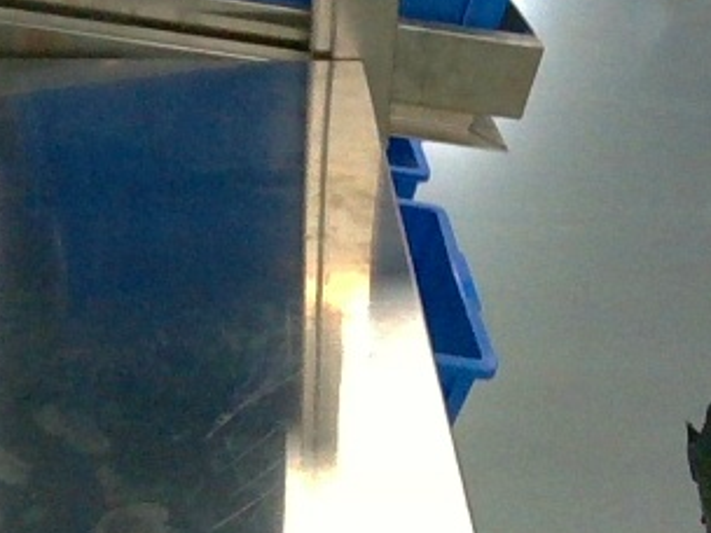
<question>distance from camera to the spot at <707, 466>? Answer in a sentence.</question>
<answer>I'd estimate 10.4 cm.</answer>
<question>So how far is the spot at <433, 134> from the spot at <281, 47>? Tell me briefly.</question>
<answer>About 16.5 cm apart.</answer>
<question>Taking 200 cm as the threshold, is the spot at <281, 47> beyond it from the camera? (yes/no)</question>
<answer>no</answer>
